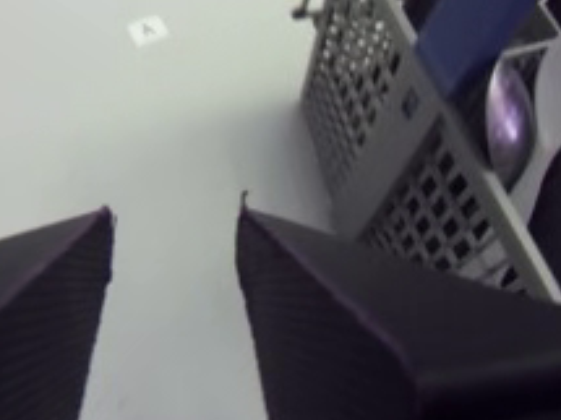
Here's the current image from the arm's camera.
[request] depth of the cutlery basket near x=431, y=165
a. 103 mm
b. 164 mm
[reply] b.
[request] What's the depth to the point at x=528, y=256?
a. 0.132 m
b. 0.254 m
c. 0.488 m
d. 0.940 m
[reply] a.
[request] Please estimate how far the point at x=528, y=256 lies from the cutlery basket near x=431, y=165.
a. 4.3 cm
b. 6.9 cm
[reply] a.
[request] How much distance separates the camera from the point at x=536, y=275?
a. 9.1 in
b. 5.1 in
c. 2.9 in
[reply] b.
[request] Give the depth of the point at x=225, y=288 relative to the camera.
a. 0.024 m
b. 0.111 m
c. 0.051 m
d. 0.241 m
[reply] d.
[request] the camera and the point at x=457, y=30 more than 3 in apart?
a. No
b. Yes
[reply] b.
